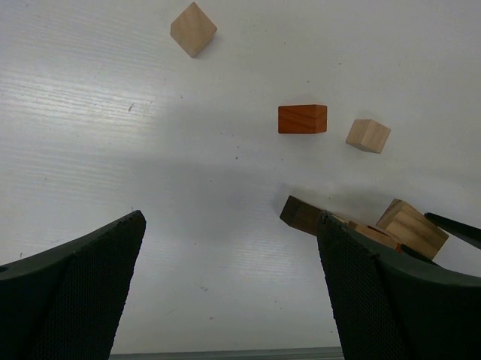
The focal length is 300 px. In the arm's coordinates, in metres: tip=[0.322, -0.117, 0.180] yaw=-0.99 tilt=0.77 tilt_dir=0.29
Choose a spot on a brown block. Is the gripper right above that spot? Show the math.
Brown block: at (192, 29)
Spot straight below the gripper: (191, 174)
Offset right in the image ~ -0.001 m
Offset up in the image ~ 0.133 m
Image right, in the arm's axes = (cos(yaw), sin(yaw)) = (cos(-0.99), sin(-0.99)) = (0.549, -0.836)
Image up, in the arm's axes = (-sin(yaw), cos(yaw)) = (0.836, 0.549)
Move = offset right * image right + offset up * image up = -0.001 * (0.549, -0.836) + 0.133 * (0.836, 0.549) = (0.111, 0.074) m
Goal = tip + move = (0.322, -0.117) + (0.111, 0.074) = (0.433, -0.043) m
Length of the move = sqrt(0.111**2 + 0.074**2) = 0.133 m
Lined up (within 0.02 m)? 0.133 >= 0.02, so no
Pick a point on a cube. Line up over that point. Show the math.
Cube: at (368, 135)
Spot straight below the gripper: (191, 174)
Offset right in the image ~ 0.187 m
Offset up in the image ~ 0.043 m
Image right, in the arm's axes = (cos(yaw), sin(yaw)) = (cos(-0.99), sin(-0.99)) = (0.549, -0.836)
Image up, in the arm's axes = (-sin(yaw), cos(yaw)) = (0.836, 0.549)
Move = offset right * image right + offset up * image up = 0.187 * (0.549, -0.836) + 0.043 * (0.836, 0.549) = (0.139, -0.133) m
Goal = tip + move = (0.322, -0.117) + (0.139, -0.133) = (0.461, -0.250) m
Length of the move = sqrt(0.139**2 + (-0.133)**2) = 0.192 m
Lined up before the move (within 0.02 m)? 0.192 >= 0.02, so no
